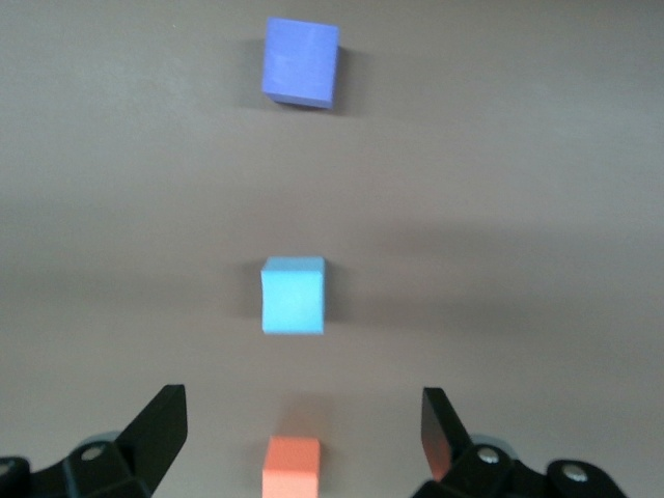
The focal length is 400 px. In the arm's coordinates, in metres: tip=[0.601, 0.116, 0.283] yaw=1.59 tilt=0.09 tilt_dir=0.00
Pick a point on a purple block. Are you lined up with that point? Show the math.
Purple block: pixel (301, 62)
Spot straight below the gripper: (322, 251)
Error right in the image: about -0.014 m
Error up in the image: about 0.179 m
Image right, in the arm's axes = (cos(yaw), sin(yaw)) = (cos(1.59), sin(1.59)) = (-0.019, 1.000)
Image up, in the arm's axes = (-sin(yaw), cos(yaw)) = (-1.000, -0.019)
Move = error right * image right + error up * image up = -0.014 * (-0.019, 1.000) + 0.179 * (-1.000, -0.019) = (-0.179, -0.017) m
Target = tip + move = (0.601, 0.116) + (-0.179, -0.017) = (0.422, 0.099) m
Length of the move = sqrt((-0.179)^2 + (-0.017)^2) = 0.180 m
Lined up (within 0.02 m)? 0.180 >= 0.02, so no
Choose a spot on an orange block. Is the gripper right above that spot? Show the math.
Orange block: pixel (293, 469)
Spot straight below the gripper: (322, 251)
Error right in the image: about -0.037 m
Error up in the image: about -0.242 m
Image right, in the arm's axes = (cos(yaw), sin(yaw)) = (cos(1.59), sin(1.59)) = (-0.019, 1.000)
Image up, in the arm's axes = (-sin(yaw), cos(yaw)) = (-1.000, -0.019)
Move = error right * image right + error up * image up = -0.037 * (-0.019, 1.000) + (-0.242) * (-1.000, -0.019) = (0.243, -0.032) m
Target = tip + move = (0.601, 0.116) + (0.243, -0.032) = (0.844, 0.084) m
Length of the move = sqrt(0.243^2 + (-0.032)^2) = 0.245 m
Lined up (within 0.02 m)? 0.245 >= 0.02, so no
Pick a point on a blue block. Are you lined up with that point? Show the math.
Blue block: pixel (295, 295)
Spot straight below the gripper: (322, 251)
Error right in the image: about -0.024 m
Error up in the image: about -0.026 m
Image right, in the arm's axes = (cos(yaw), sin(yaw)) = (cos(1.59), sin(1.59)) = (-0.019, 1.000)
Image up, in the arm's axes = (-sin(yaw), cos(yaw)) = (-1.000, -0.019)
Move = error right * image right + error up * image up = -0.024 * (-0.019, 1.000) + (-0.026) * (-1.000, -0.019) = (0.026, -0.024) m
Target = tip + move = (0.601, 0.116) + (0.026, -0.024) = (0.627, 0.092) m
Length of the move = sqrt(0.026^2 + (-0.024)^2) = 0.035 m
Lined up (within 0.02 m)? 0.035 >= 0.02, so no
